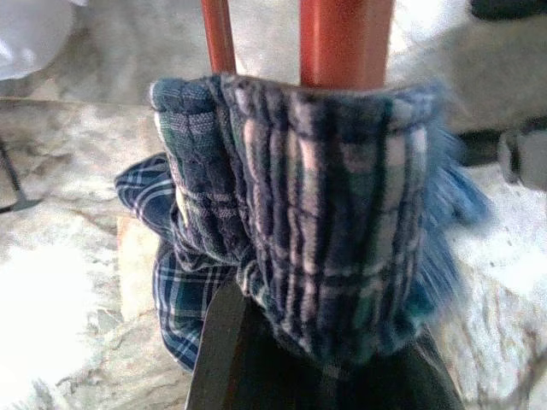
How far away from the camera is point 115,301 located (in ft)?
3.35

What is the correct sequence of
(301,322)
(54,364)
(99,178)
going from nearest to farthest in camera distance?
(301,322)
(99,178)
(54,364)

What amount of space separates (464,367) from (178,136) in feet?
2.98

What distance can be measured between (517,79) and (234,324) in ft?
2.48

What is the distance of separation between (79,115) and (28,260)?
0.52m

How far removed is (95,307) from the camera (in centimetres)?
105.2

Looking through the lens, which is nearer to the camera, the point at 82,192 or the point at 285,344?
the point at 285,344

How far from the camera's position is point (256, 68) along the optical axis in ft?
2.48

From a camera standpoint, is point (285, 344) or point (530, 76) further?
point (530, 76)

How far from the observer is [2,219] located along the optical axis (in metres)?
1.10

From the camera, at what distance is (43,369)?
119.4cm

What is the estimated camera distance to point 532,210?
2.193 ft

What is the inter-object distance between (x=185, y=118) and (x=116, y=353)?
1208 millimetres

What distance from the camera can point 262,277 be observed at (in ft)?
0.21

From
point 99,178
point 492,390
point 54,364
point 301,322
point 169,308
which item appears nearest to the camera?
point 301,322

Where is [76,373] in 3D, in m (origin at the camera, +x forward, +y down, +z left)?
(1.148, 0.563, 0.663)

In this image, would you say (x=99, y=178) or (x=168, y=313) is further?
(x=99, y=178)

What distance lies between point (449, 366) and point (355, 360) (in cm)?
87.2

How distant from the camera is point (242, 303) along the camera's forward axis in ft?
0.22

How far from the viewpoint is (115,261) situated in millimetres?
988

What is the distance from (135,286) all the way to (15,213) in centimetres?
46.2

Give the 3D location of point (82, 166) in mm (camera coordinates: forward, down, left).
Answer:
(954, -104, 534)

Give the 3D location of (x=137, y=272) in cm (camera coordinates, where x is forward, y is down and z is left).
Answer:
(97.3, 19.3, 39.1)
